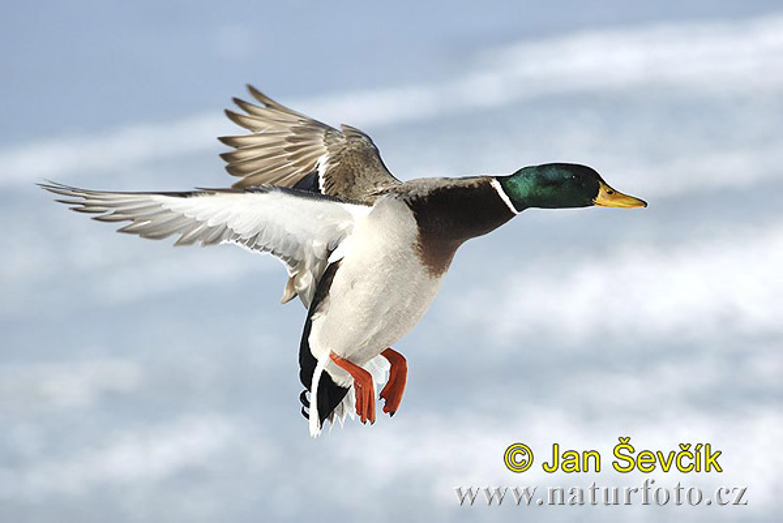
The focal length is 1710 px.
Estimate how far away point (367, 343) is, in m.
1.670
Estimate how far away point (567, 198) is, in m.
1.600
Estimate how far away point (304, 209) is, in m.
1.634
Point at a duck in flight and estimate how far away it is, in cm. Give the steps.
Location: (343, 238)
Endpoints: (41, 185), (641, 206)
Span in pixels = sqrt((641 - 41)^2 + (206 - 185)^2) = 600 px
Actual span: about 58.0 cm
Distance = focal length * actual span / span in pixels = 1710 * 58.0 / 600 = 165.3 cm
